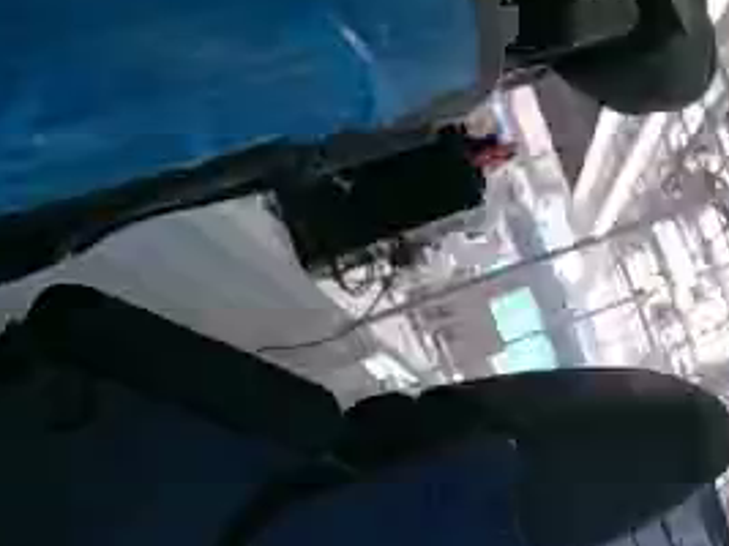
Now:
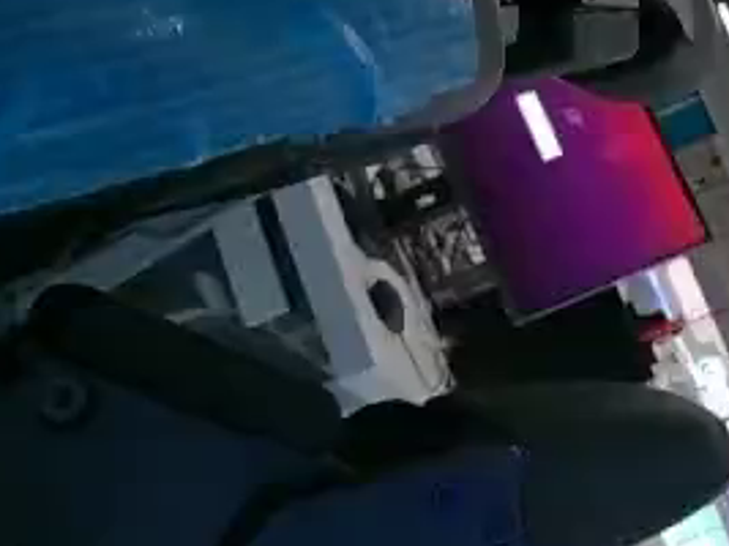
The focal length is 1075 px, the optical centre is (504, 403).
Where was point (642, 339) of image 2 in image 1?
[473, 164]
